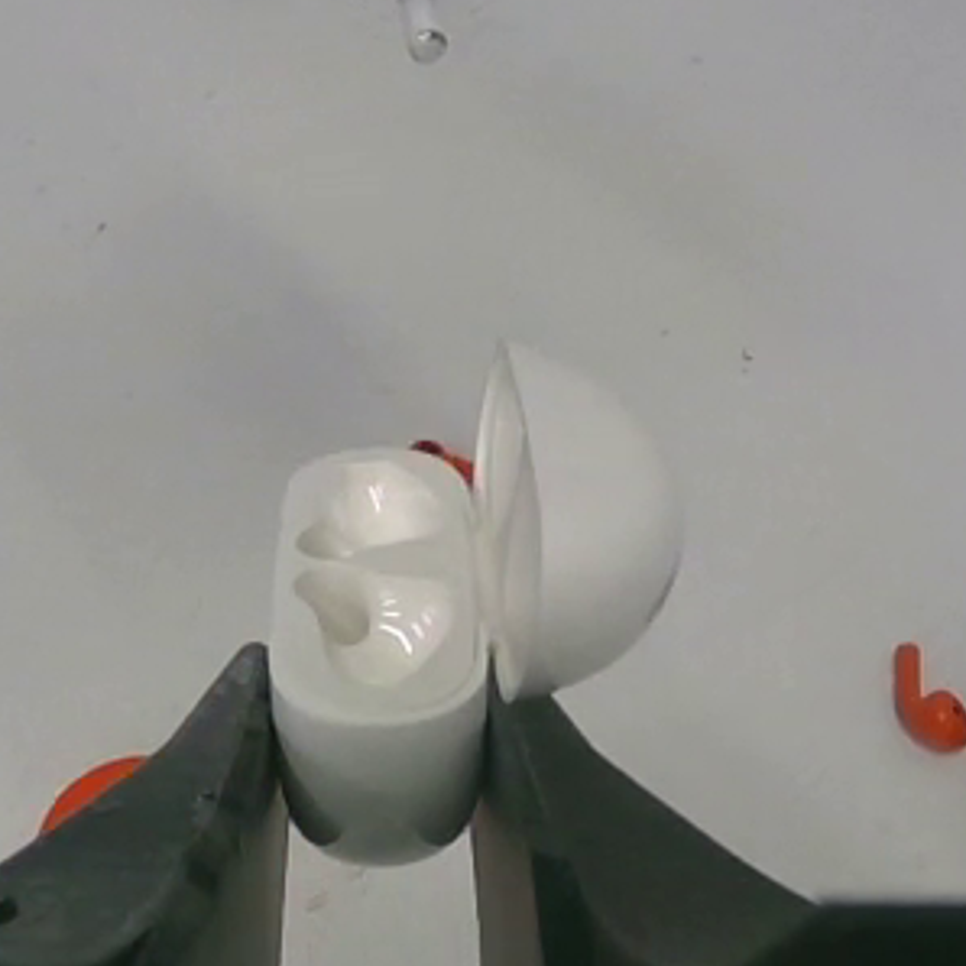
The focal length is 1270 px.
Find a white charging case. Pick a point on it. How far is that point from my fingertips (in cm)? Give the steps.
Where the fingertips would meet: at (384, 677), depth: about 14.9 cm
White charging case: at (416, 581), depth: about 12.4 cm
Ahead = object depth - fingertip depth = 12.4 - 14.9 = -2.5 cm
Right of the fingertips: about 0.3 cm
Down from the fingertips: about -1.2 cm
Distance = sqrt(ahead^2 + right^2 + down^2) = sqrt((-2.5)^2 + 0.3^2 + (-1.2)^2) = 2.8 cm
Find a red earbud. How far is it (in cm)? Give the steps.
Pixel: (935, 721)
Edge pixels: (896, 670), (961, 750)
Apparent span = sqrt((961 - 896)^2 + (750 - 670)^2) = 103 px
True span: about 2.7 cm
Depth = focal length * true span / apparent span = 1270 * 2.7 / 103 = 33.3 cm
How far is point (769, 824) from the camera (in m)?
0.317
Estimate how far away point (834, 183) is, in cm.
47.7
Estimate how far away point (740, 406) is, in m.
0.406
